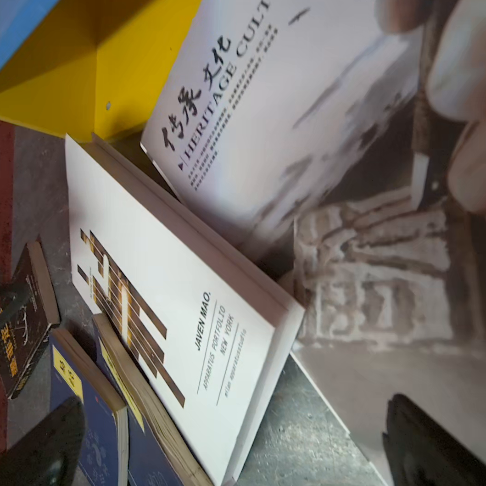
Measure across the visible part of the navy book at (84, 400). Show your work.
Real span ≈ 20.0 cm
Opposite edges: (51, 332), (126, 484)
Apparent span = √((126 - 51)² + (484 - 332)²) = 169 px
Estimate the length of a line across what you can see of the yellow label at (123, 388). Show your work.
Real span ≈ 9.5 cm
Opposite edges: (99, 342), (144, 427)
Apparent span = √((144 - 99)² + (427 - 342)²) = 96 px
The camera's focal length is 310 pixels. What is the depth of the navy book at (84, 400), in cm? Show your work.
Depth = focal length · real span / apparent span = 310 · 20.0 / 169 = 36.7 cm
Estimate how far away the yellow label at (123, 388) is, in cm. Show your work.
Depth = focal length · real span / apparent span = 310 · 9.5 / 96 = 30.7 cm
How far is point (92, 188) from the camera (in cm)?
27.1
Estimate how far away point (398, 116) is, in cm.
13.6
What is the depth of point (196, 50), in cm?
21.5
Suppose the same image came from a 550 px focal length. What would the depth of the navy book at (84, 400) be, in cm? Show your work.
Depth = focal length · real span / apparent span = 550 · 20.0 / 169 = 65.1 cm
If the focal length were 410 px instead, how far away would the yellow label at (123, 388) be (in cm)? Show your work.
Depth = focal length · real span / apparent span = 410 · 9.5 / 96 = 40.6 cm
